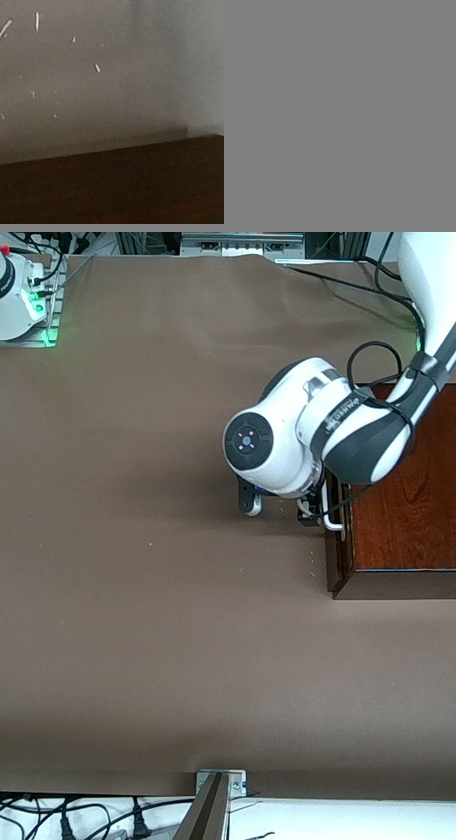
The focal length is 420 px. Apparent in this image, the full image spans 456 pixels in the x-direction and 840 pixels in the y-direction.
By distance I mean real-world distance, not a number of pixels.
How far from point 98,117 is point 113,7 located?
0.240 ft

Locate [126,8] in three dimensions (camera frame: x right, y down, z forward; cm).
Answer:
(0.8, -6.3, 26.3)

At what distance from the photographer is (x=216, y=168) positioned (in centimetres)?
27.6

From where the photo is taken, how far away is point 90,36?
0.262 meters

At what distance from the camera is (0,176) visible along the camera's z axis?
25.0 cm

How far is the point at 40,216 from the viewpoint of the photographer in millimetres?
219

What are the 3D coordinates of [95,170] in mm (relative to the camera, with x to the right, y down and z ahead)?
(-11, 37, 263)

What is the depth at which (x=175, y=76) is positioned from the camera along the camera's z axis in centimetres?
29.7

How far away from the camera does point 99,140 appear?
0.297m

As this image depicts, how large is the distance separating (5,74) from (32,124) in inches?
1.52

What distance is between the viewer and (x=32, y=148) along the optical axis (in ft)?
0.919

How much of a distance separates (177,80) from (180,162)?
0.188 feet

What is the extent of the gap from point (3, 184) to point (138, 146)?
0.353 ft

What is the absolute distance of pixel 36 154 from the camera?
284mm

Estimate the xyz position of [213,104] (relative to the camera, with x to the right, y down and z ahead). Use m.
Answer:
(0.072, -0.005, 0.319)

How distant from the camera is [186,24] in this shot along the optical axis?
0.283 meters
